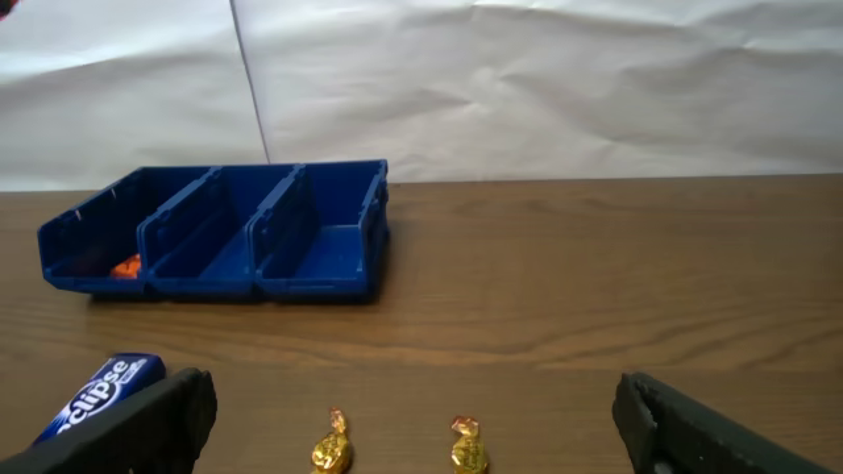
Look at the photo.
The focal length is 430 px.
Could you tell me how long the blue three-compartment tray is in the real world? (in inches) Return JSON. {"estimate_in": 12.3}
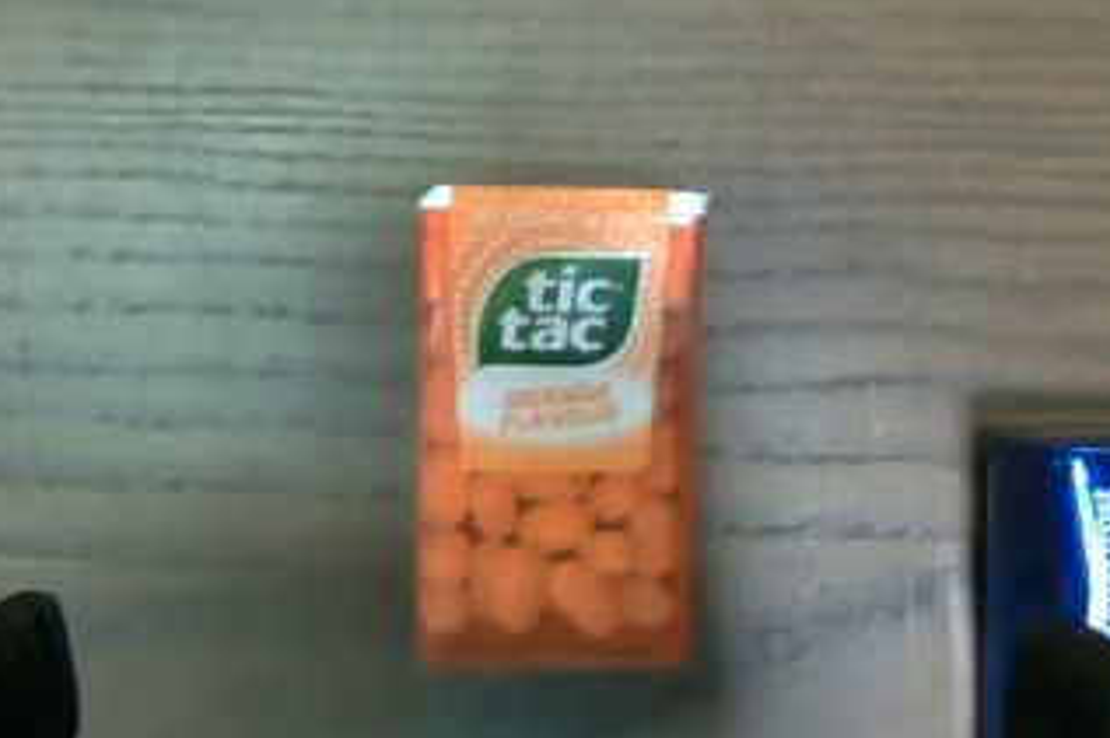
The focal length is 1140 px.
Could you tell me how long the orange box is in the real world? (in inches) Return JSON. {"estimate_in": 2.6}
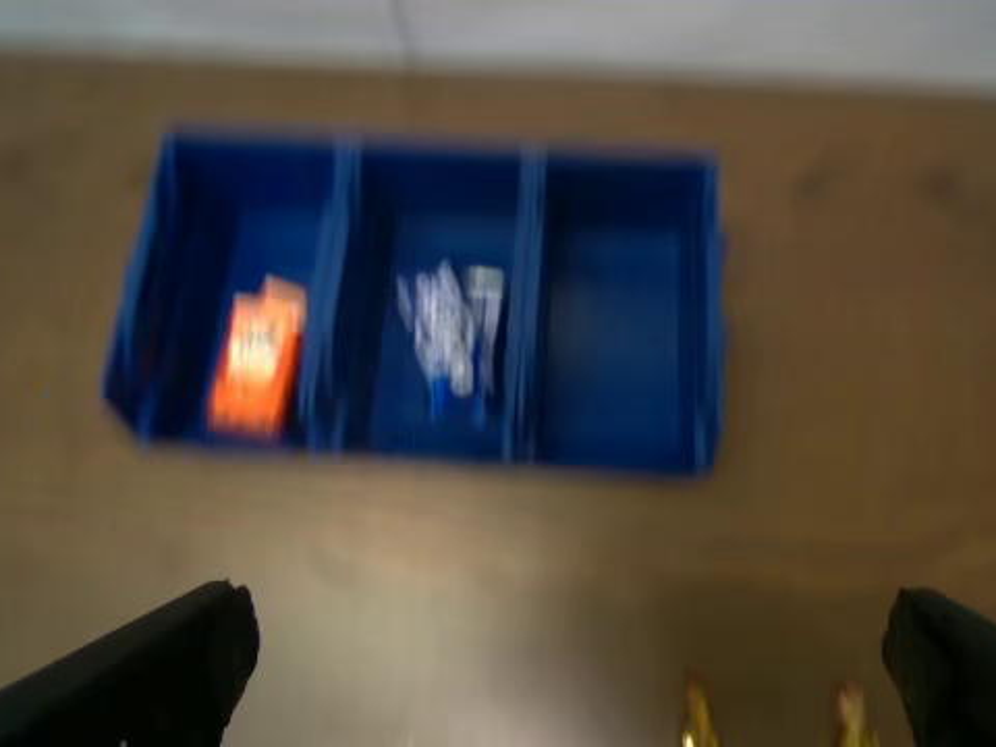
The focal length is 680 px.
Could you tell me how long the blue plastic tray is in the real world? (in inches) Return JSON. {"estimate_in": 11.4}
